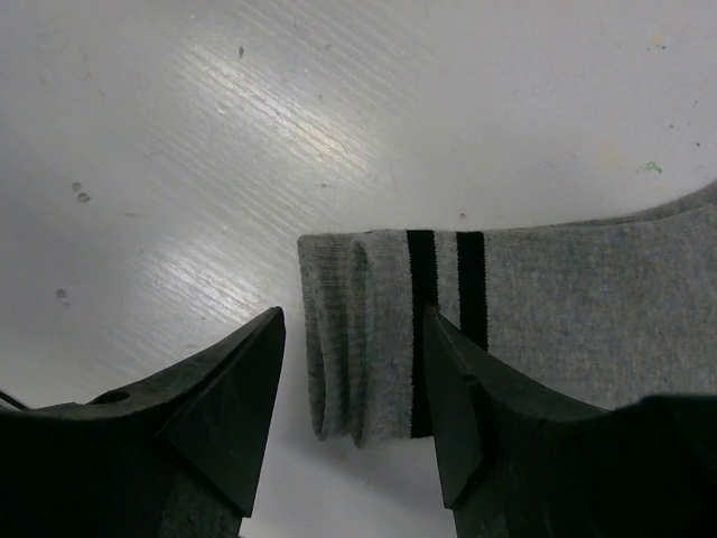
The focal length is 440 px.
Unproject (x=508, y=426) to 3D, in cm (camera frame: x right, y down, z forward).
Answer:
(2.0, 2.2, 6.2)

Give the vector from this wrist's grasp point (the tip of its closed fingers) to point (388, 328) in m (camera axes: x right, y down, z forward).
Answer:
(0.013, 0.005, 0.017)

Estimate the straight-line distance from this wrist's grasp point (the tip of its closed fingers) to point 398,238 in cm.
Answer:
4.0

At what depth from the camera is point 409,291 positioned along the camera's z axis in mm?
168

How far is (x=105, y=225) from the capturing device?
173 mm

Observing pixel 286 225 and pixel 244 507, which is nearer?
pixel 244 507

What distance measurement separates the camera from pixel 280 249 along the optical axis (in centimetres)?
17.4

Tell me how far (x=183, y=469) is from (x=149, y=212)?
129mm

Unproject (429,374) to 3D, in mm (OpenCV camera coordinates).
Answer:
(18, 32, 130)

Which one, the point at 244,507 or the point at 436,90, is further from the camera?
the point at 436,90

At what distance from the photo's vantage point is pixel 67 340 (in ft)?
0.572

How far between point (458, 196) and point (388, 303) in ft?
0.168

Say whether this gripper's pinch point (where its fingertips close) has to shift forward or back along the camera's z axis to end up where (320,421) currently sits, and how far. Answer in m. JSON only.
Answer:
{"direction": "forward", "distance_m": 0.022}

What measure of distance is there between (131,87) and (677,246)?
227 mm

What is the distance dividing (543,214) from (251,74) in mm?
129

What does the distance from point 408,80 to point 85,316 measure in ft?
0.523

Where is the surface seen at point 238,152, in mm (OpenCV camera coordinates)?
(-51, -45, 173)

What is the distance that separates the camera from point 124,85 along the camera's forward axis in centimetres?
17.2

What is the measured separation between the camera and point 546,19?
174mm

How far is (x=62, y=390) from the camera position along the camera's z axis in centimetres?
17.5

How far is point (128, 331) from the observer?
17.5 centimetres

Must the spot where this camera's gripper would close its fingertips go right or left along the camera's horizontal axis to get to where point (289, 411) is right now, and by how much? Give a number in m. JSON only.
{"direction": "left", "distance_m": 0.026}

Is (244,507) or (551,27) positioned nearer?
(244,507)

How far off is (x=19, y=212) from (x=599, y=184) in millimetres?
232

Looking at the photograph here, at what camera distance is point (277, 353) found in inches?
5.48
